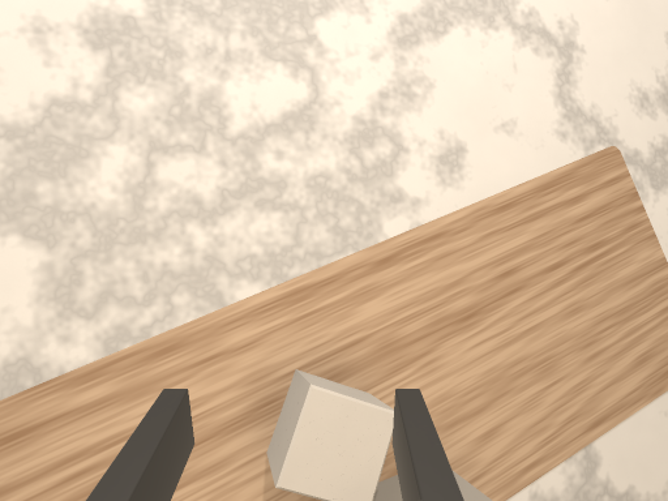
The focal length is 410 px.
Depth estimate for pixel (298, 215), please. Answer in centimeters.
27.9 cm
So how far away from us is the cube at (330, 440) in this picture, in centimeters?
21.4 cm
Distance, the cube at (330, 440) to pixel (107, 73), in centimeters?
25.6 cm
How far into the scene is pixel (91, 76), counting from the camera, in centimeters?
25.7 cm
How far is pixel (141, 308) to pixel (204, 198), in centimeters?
7.7 cm
